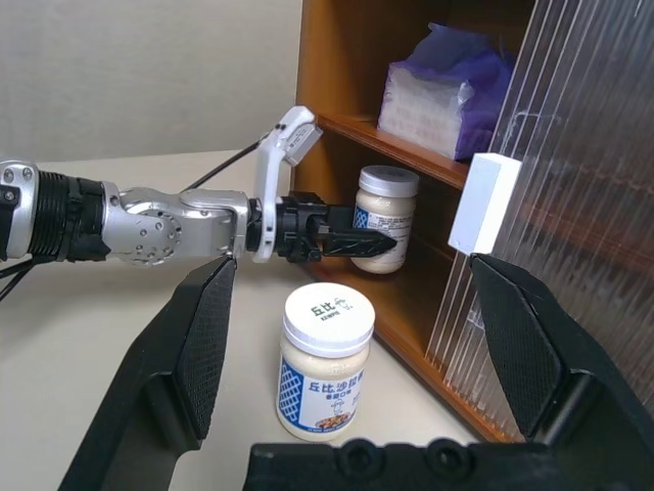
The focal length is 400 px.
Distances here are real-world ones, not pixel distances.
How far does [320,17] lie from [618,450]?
0.356 metres

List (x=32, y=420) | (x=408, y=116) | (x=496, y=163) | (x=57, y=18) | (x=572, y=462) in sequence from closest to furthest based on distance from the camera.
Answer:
1. (x=572, y=462)
2. (x=496, y=163)
3. (x=32, y=420)
4. (x=408, y=116)
5. (x=57, y=18)

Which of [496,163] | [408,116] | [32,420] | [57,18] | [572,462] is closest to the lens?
[572,462]

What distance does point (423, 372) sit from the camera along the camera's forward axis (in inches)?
11.57

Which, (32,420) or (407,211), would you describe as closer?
(32,420)

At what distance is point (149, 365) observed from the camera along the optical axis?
6.8cm

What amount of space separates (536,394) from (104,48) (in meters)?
1.005

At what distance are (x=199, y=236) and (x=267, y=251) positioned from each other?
0.055 metres

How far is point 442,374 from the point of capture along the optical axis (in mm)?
285

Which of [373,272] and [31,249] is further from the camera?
[373,272]

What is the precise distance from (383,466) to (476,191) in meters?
0.183

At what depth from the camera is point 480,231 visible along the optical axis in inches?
8.66

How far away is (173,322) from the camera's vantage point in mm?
76

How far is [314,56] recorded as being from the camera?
1.140 feet

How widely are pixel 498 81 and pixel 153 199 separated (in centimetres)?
26.2

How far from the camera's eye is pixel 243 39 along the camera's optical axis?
0.935 metres

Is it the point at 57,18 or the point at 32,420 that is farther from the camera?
the point at 57,18

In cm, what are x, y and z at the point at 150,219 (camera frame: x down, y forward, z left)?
(-1.7, 28.3, 12.0)

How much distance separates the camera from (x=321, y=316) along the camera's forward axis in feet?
0.760

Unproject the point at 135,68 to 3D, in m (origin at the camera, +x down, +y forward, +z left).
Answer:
(-0.384, 0.873, 0.406)

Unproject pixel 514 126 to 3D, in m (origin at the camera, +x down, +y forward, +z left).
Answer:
(-0.062, 0.211, -0.101)

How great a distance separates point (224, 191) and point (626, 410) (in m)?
0.301

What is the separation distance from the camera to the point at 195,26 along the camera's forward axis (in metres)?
0.885
